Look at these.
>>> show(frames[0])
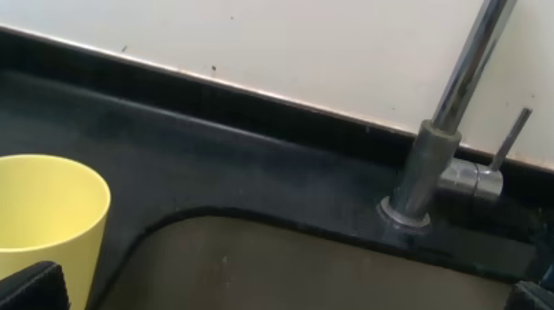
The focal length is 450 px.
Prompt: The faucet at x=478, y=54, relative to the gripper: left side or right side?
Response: The faucet at x=478, y=54? right.

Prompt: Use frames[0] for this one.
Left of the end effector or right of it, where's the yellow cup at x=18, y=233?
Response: Left, no doubt.

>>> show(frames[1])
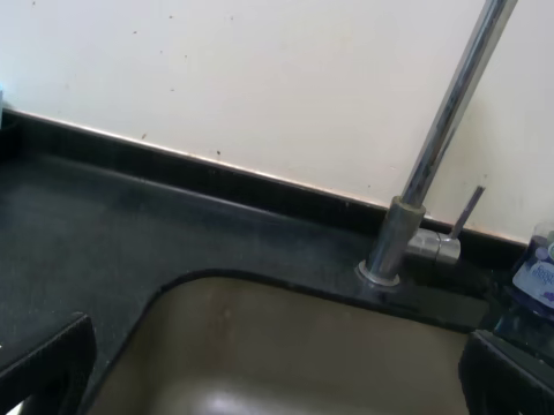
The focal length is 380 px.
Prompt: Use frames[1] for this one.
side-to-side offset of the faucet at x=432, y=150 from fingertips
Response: Best guess: 0.143 meters right.

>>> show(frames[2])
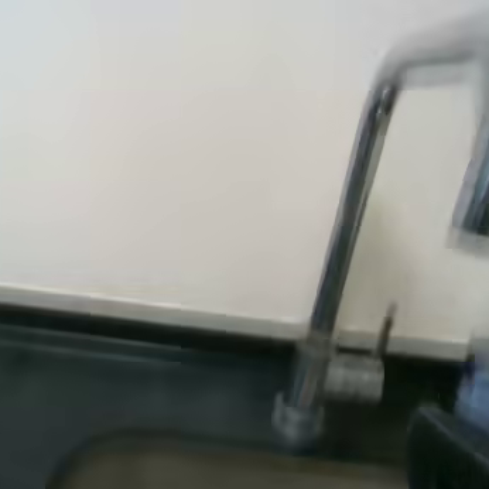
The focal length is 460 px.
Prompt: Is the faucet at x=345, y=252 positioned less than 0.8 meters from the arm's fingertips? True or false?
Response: true

